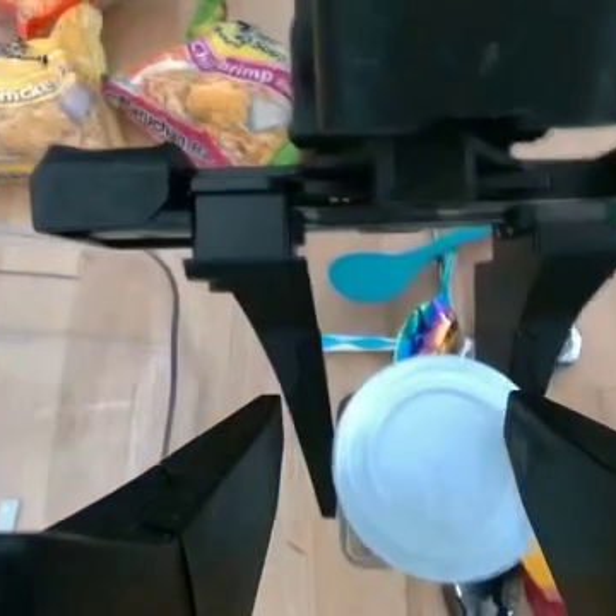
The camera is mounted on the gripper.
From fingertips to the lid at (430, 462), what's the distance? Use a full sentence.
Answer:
From the fingertips, the distance to the lid at (430, 462) comes to 1.3 cm.
